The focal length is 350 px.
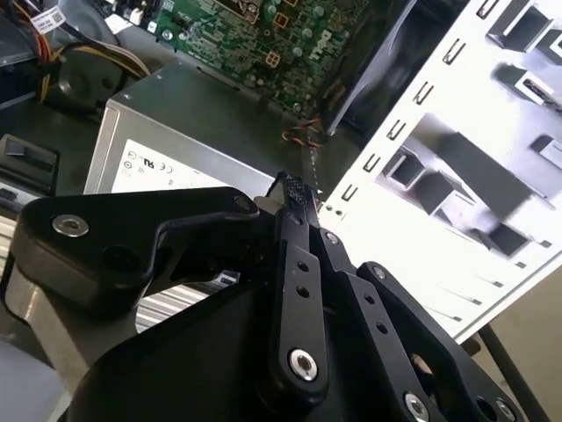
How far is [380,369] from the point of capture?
69 mm

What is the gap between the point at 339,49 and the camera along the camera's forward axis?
31.0 cm

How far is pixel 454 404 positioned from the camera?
3.08 inches

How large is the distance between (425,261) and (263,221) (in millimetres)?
396

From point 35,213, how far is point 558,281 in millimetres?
2063

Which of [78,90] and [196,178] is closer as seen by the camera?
[196,178]

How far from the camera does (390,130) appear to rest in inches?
7.34

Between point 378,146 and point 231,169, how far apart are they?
0.292 feet

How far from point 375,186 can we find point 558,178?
0.655 feet

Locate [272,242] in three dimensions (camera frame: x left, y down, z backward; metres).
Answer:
(0.002, 0.010, -0.108)

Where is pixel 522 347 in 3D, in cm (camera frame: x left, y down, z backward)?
(-130.7, 74.2, -185.6)

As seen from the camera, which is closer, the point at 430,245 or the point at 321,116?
the point at 321,116

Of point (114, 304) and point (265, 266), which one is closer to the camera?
point (114, 304)

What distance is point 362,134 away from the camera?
0.204 meters

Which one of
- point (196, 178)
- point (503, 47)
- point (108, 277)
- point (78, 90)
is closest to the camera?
point (108, 277)

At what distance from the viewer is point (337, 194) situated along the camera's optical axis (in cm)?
20.8

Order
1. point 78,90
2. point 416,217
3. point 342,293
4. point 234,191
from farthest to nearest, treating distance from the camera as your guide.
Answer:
point 416,217, point 78,90, point 234,191, point 342,293

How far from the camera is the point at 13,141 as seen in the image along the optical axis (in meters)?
0.213

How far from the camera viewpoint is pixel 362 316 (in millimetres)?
83

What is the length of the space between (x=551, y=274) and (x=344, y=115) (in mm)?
1870

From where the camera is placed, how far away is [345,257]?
0.116 meters

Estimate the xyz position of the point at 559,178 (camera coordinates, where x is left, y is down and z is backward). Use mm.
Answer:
(-310, -35, -381)

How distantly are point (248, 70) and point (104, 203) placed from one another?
0.272 metres
